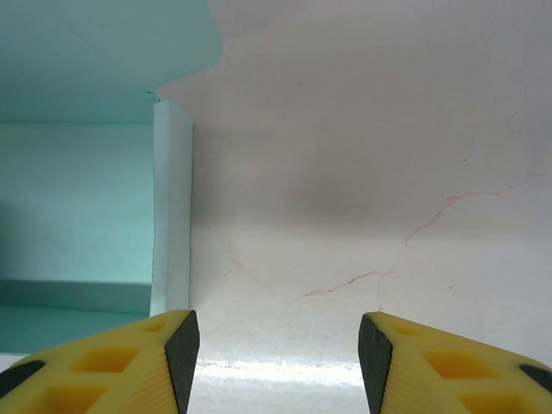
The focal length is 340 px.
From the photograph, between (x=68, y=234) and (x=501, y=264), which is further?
(x=68, y=234)

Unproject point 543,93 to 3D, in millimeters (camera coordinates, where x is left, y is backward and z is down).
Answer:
(-122, -152, -52)

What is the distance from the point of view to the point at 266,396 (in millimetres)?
170

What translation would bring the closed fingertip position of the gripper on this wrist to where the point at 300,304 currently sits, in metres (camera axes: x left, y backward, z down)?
(-0.012, -0.072, 0.014)

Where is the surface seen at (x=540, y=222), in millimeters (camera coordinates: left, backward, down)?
(-122, -154, 7)

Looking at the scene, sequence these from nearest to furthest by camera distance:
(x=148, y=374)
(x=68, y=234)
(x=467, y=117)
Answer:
(x=148, y=374) < (x=467, y=117) < (x=68, y=234)

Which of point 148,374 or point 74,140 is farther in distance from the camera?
point 74,140

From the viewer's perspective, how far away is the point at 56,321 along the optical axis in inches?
6.57

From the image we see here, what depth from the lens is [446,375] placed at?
71 millimetres

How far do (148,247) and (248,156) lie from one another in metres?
0.069

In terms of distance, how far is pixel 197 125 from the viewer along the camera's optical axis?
16.9 centimetres

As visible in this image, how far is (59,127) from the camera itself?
0.176 metres

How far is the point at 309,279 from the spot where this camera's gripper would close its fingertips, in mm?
73

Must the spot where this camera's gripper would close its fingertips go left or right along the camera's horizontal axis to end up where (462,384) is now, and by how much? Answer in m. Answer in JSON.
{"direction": "right", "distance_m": 0.031}

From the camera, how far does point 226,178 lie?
168mm

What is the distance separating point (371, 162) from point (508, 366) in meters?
0.110

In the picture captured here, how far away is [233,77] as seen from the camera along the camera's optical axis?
6.54 inches

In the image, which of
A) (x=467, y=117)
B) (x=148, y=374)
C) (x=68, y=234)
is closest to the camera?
(x=148, y=374)

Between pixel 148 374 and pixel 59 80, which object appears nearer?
pixel 148 374

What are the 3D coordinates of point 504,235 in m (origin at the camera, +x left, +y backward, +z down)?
(-0.107, -0.156, 0.013)

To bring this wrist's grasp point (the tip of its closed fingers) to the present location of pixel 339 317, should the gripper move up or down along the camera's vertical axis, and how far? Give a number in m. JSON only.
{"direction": "down", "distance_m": 0.020}

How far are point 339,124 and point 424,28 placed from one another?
59 millimetres

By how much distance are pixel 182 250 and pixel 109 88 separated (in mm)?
92

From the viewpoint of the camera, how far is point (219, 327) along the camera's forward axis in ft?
0.560

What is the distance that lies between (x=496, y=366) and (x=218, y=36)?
169mm

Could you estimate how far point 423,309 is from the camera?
0.526 ft

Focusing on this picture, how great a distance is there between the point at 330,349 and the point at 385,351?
98mm
